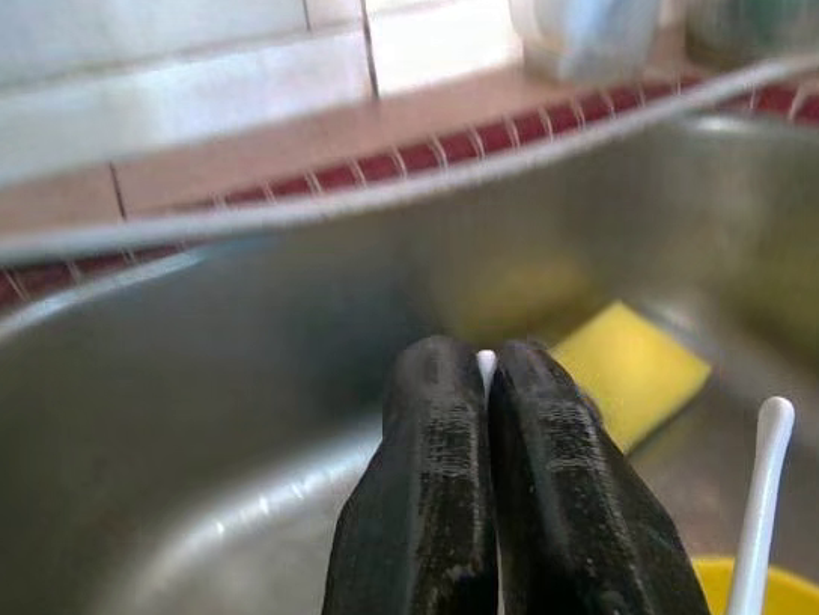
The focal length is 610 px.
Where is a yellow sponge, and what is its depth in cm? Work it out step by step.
Pixel: (639, 377)
Edge pixels: (593, 318), (670, 414)
Size in the image = sqrt((670 - 593)^2 + (414 - 318)^2) = 123 px
Actual size ≈ 6.8 cm
Distance = focal length * actual size / size in the image = 610 * 6.8 / 123 = 33.7 cm
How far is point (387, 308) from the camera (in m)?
0.276
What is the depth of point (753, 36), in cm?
28.8
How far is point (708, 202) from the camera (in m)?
0.314
